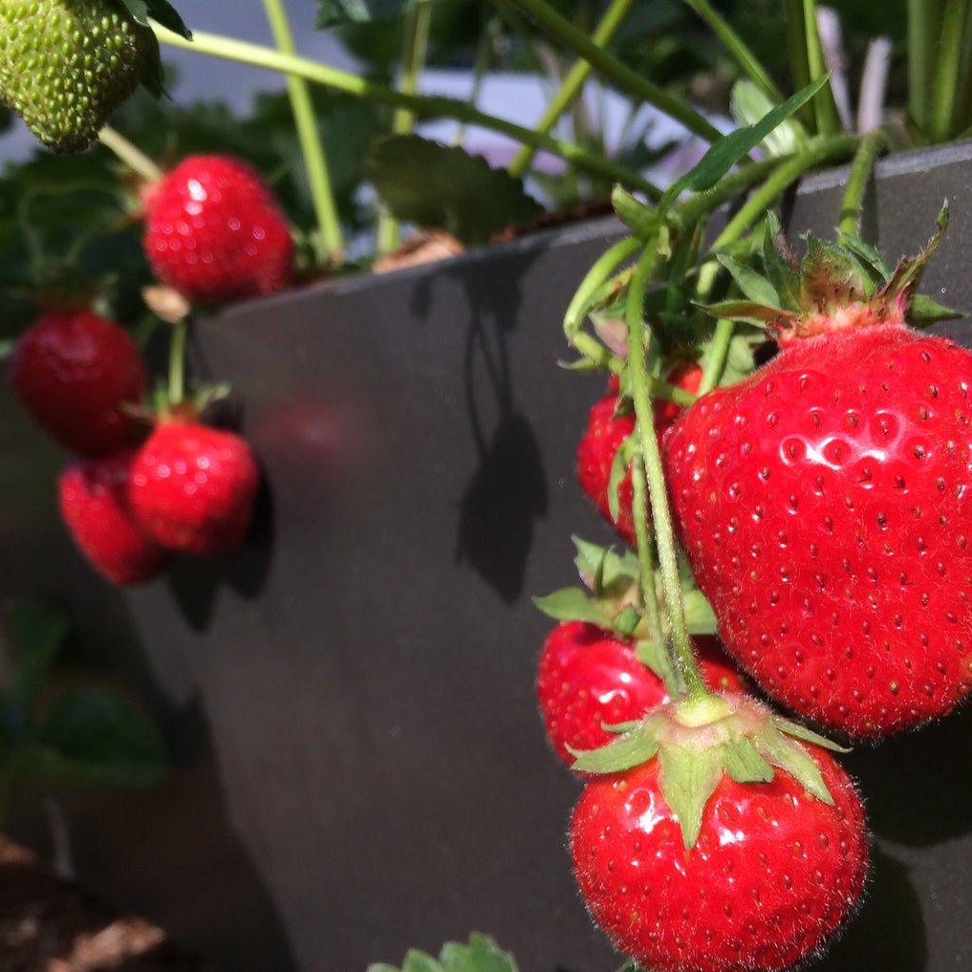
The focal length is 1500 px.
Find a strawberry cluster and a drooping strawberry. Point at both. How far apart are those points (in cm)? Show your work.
Strawberry cluster: pixel (803, 605), depth ~ 16.6 cm
Drooping strawberry: pixel (864, 499), depth ~ 15.9 cm
Offset in the image plane ~ 1.3 cm
Depth offset = 16.6 - 15.9 = 0.7 cm
Straight-line distance = sqrt(offset in the image plane**2 + depth offset**2) = sqrt(1.3**2 + 0.7**2) = 1.5 cm
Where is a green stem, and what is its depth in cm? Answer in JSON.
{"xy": [402, 101], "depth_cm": 25.2}
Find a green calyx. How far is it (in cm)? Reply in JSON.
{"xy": [710, 751], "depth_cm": 16.4}
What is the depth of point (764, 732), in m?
0.166
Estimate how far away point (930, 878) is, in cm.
20.9
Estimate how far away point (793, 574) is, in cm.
16.4
